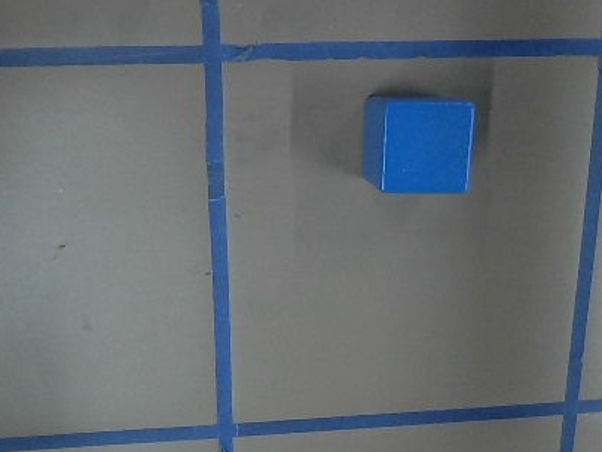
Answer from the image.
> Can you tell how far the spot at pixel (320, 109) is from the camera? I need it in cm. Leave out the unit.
41.0
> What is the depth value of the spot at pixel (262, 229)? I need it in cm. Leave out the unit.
42.2
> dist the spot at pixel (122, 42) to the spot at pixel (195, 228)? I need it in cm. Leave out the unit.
11.4
